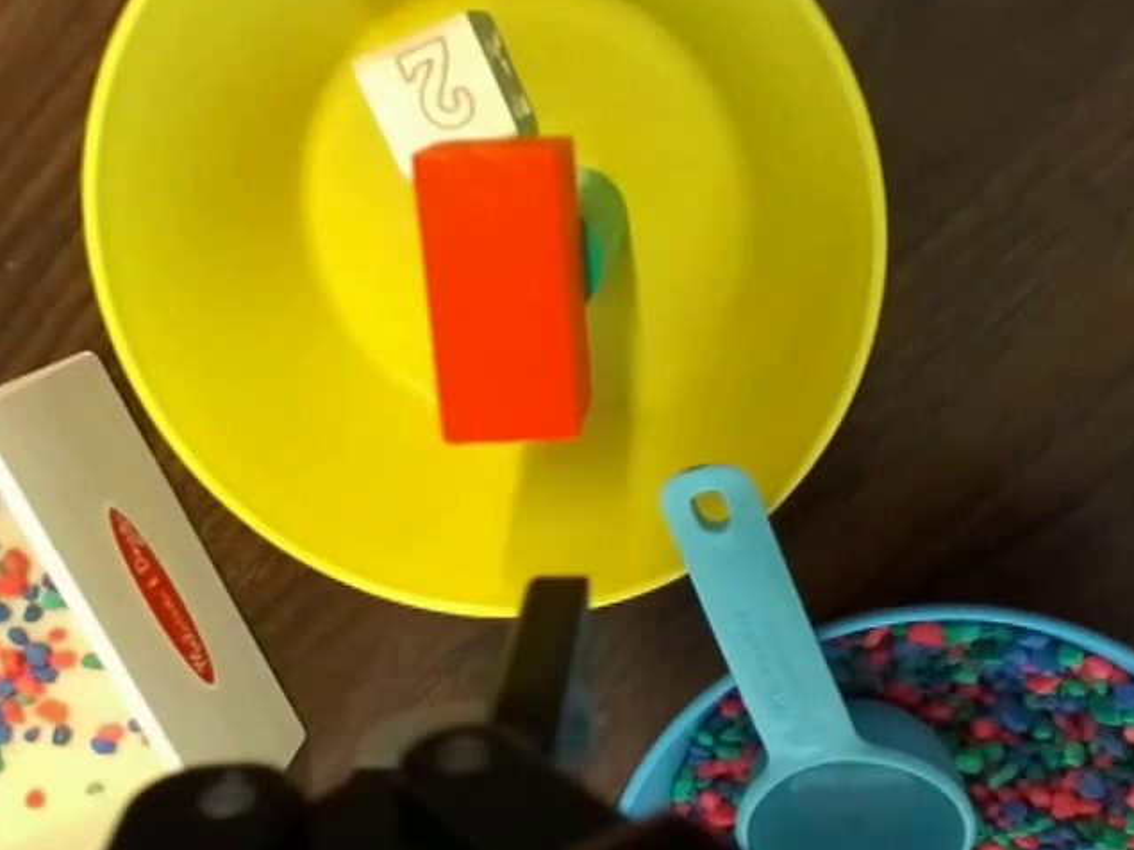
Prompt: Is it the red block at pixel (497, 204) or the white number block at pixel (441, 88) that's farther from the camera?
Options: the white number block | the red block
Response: the white number block

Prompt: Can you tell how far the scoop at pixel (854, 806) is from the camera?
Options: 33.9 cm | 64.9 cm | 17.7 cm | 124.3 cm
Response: 33.9 cm

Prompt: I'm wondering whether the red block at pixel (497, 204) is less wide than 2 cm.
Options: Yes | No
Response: No

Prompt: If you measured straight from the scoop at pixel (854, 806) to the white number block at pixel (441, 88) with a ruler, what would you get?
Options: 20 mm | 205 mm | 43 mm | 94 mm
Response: 205 mm

